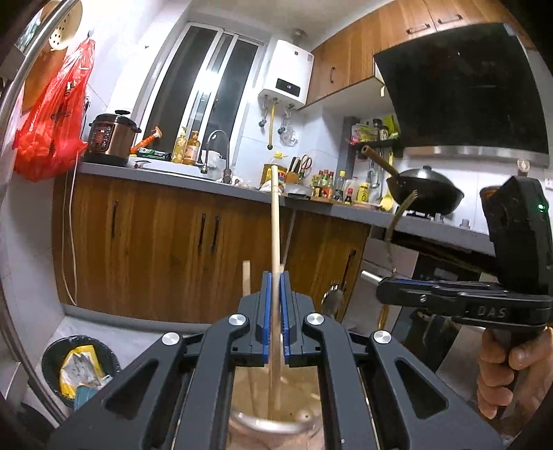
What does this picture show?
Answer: A low view of a kitchen with wooden cabinets and a grey counter, with a black gripper in front around a thin wooden stick.
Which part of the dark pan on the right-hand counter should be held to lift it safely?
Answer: its long handle
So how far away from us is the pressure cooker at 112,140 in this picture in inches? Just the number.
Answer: 28.9
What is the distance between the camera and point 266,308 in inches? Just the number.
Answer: 3.6
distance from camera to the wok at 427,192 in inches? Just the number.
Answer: 24.4
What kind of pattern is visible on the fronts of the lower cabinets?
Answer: wood grain
